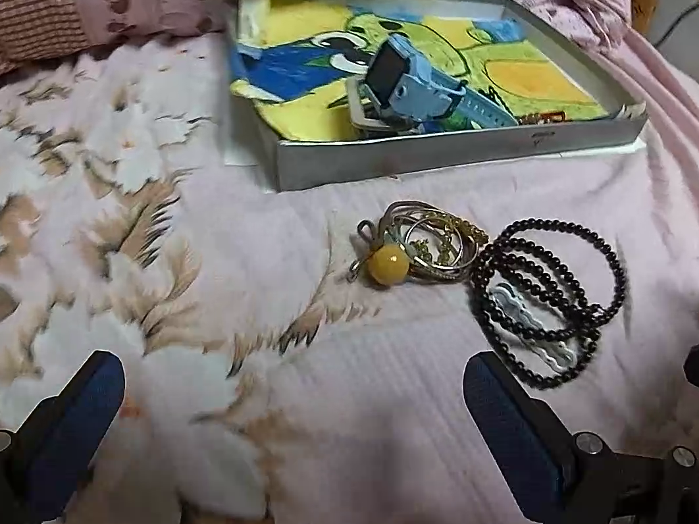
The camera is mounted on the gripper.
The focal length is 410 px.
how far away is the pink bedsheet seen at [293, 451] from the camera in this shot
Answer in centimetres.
13.3 centimetres
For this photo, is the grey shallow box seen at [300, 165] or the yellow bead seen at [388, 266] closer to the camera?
the yellow bead
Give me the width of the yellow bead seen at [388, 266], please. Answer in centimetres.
1.8 centimetres
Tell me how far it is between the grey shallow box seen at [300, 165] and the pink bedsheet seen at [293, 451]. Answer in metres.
0.141 metres
